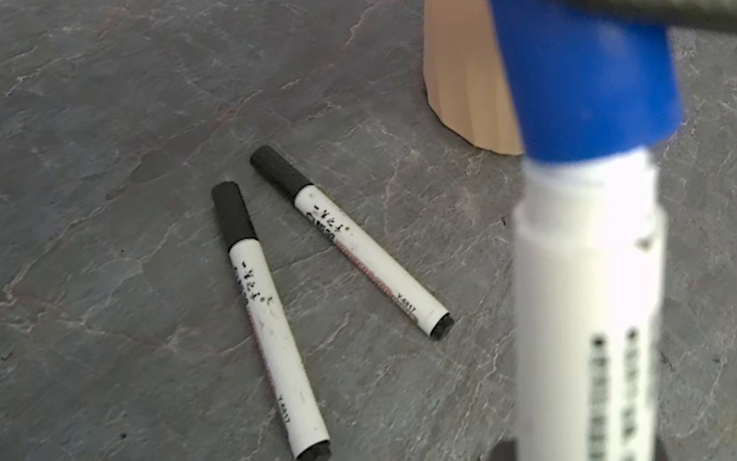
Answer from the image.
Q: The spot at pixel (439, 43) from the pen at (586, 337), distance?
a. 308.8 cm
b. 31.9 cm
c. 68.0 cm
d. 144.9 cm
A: b. 31.9 cm
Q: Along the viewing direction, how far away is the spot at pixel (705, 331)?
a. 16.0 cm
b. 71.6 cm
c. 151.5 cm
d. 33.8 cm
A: d. 33.8 cm
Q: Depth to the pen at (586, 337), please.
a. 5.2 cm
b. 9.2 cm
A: a. 5.2 cm
